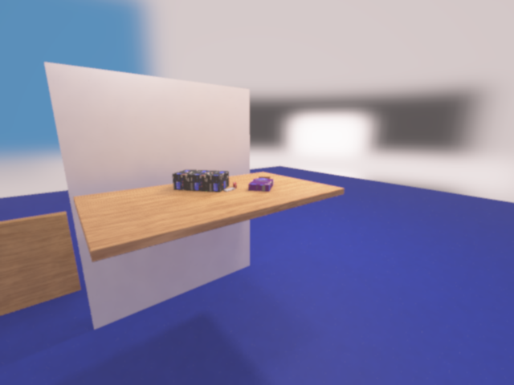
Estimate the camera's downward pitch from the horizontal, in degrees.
14
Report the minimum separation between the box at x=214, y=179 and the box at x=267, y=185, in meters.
0.11
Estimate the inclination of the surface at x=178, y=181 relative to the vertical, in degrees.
0
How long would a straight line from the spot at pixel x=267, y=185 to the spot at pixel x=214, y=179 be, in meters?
0.23
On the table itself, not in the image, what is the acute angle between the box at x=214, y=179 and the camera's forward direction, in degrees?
79
